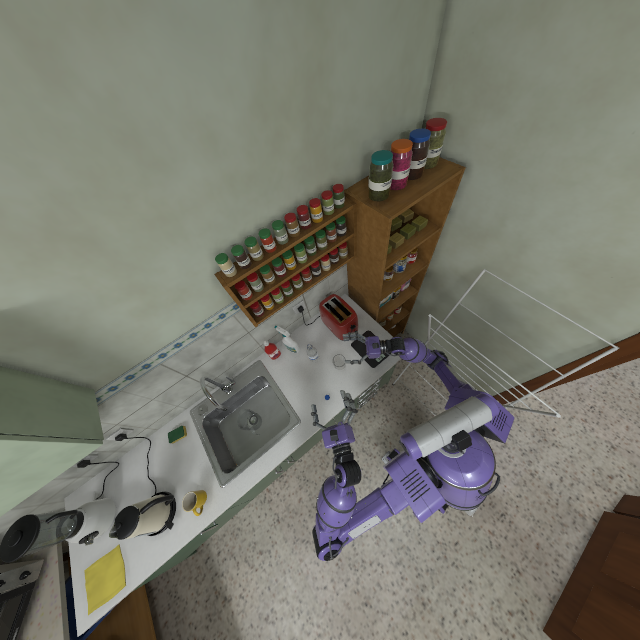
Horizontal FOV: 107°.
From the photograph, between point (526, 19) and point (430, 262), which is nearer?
point (526, 19)

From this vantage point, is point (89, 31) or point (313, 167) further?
point (313, 167)

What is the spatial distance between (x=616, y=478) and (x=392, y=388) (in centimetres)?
166.1

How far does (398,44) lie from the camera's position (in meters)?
0.834

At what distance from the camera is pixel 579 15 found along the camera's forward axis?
25.60 inches

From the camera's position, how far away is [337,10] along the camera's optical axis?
2.198 feet

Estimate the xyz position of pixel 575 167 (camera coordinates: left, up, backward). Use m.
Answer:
(-0.896, 0.535, -0.826)

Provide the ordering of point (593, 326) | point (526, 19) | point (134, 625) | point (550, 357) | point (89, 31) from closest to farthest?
point (89, 31), point (526, 19), point (593, 326), point (550, 357), point (134, 625)

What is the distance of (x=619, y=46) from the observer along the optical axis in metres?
0.631

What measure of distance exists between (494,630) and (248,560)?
5.478 feet

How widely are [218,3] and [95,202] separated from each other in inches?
21.82

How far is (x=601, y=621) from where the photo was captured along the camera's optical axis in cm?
124.8

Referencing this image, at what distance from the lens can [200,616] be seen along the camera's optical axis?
1.680 meters

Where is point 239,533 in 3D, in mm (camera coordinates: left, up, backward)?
(643, -1706, -1881)

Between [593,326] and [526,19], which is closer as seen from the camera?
[526,19]

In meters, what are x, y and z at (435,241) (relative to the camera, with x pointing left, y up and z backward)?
(-0.704, 0.478, -1.435)

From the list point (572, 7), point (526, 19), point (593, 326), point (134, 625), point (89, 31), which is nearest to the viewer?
point (89, 31)

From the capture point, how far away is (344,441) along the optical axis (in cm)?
77.4

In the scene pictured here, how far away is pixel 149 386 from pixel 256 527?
1.543 meters

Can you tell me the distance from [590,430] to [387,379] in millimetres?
1643

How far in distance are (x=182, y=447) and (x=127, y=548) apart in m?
0.476

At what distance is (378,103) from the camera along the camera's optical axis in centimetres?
93.5

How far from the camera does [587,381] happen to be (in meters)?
2.071
